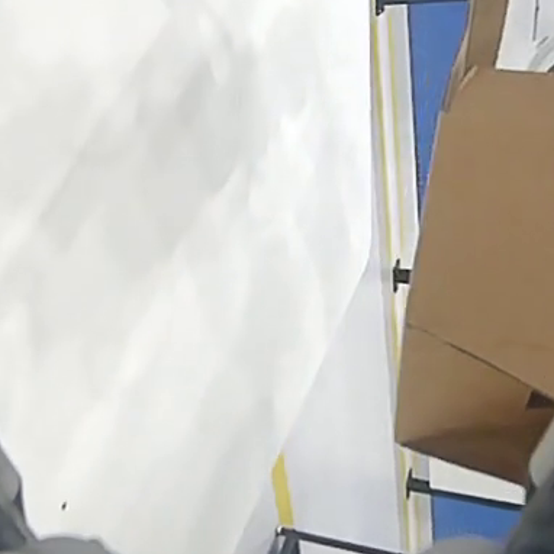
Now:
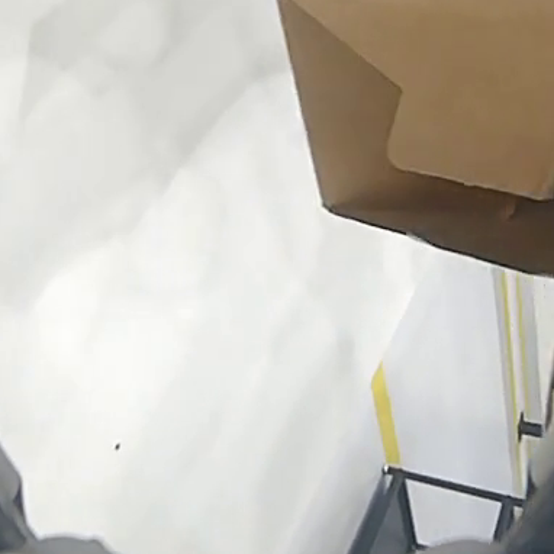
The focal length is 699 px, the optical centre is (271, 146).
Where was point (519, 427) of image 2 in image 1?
[408, 483]
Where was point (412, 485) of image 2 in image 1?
[304, 544]
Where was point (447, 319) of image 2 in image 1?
[342, 387]
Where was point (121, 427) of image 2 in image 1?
[58, 497]
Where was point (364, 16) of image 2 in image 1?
moved
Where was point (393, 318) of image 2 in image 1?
[304, 380]
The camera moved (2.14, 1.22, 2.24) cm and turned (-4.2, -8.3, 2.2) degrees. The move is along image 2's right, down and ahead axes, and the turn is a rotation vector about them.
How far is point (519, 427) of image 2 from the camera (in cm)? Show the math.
Match in image 1: (408, 483)
Lens distortion: small
Without the rotation = (408, 483) rotated by (4.2, 8.3, -2.2) degrees = (523, 427)
Shift in x = 523 - 519 = 4 px, too small to triangulate
Depth ≈ 373.6 cm
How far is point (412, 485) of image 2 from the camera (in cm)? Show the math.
Match in image 1: (304, 544)
Lens distortion: too large to triangulate
Depth ≈ 236.1 cm
